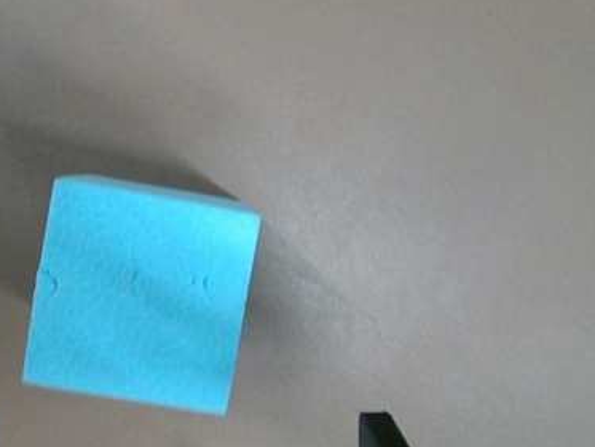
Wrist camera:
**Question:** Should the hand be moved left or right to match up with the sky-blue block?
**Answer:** The sky-blue block lies to the gripper's left.

